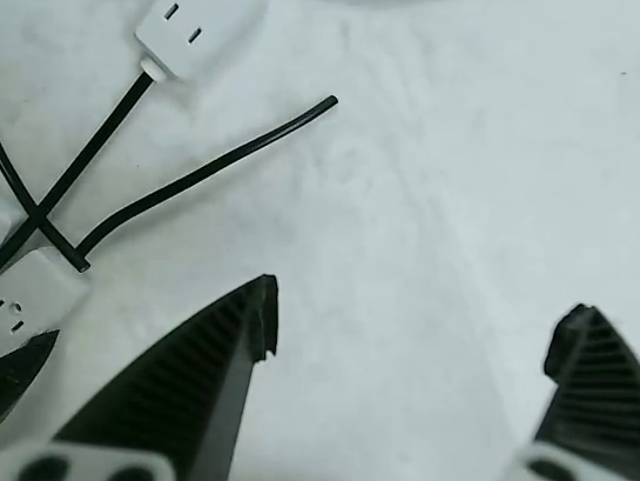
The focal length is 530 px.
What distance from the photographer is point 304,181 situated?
226 mm

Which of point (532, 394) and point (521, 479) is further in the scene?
point (532, 394)

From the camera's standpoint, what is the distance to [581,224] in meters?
0.219

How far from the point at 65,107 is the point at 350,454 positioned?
0.198 meters

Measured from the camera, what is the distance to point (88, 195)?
0.769 feet

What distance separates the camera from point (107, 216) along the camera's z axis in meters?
0.236

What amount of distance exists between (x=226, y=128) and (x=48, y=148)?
8.0 cm

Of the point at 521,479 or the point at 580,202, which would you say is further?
the point at 580,202

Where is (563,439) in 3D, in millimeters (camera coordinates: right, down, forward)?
(37, 30, 85)

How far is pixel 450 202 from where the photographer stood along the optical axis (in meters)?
0.222

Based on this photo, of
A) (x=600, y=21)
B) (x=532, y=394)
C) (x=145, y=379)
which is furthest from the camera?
(x=532, y=394)

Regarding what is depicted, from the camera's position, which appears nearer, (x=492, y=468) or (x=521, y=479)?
(x=521, y=479)

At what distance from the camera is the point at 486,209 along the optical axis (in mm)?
221

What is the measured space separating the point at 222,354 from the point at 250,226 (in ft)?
0.431

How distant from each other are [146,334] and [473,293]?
14.7 cm

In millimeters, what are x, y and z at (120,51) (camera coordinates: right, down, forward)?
(-84, -80, 218)

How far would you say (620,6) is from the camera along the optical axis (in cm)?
20.2

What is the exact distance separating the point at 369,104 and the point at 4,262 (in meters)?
0.169

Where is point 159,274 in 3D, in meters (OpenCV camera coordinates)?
(-0.073, 0.015, 0.239)

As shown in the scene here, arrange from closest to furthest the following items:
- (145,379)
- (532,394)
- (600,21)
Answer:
1. (145,379)
2. (600,21)
3. (532,394)

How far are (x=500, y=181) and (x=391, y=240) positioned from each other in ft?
0.162

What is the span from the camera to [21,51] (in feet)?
0.724

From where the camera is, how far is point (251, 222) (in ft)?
0.758
